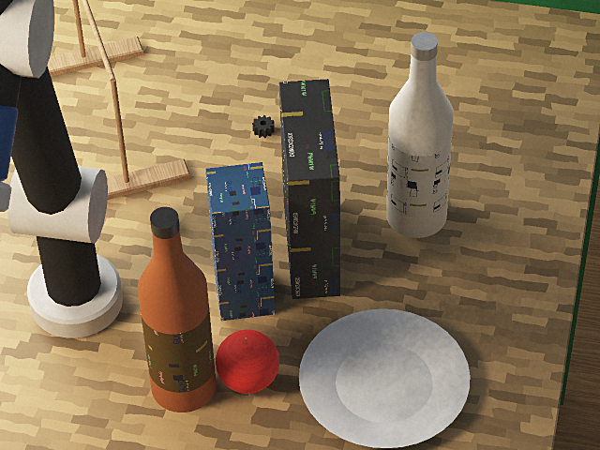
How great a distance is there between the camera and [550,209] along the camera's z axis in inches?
90.43

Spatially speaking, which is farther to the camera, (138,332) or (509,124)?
(509,124)

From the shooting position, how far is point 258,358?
81.77 inches

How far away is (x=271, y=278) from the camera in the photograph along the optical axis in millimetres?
2143

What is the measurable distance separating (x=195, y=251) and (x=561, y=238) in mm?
454

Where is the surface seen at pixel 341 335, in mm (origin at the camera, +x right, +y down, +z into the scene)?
(49, 130, 2159)

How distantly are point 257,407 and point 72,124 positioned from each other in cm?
52.1

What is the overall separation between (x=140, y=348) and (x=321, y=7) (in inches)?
24.75

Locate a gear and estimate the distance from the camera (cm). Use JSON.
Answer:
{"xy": [263, 127], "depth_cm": 238.0}

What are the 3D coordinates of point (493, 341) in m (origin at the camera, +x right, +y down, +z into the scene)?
(0.230, 0.138, 2.164)

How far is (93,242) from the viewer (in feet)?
6.774

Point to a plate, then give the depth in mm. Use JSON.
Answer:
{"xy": [384, 378], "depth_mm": 2128}

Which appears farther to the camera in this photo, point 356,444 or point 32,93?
point 356,444

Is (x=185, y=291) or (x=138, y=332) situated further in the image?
(x=138, y=332)

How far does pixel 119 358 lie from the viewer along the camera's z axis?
2158 millimetres

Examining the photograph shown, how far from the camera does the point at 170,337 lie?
1.996m

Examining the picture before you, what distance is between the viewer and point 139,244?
227.3cm

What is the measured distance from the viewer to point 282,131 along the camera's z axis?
7.002ft

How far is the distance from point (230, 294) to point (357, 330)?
157 mm
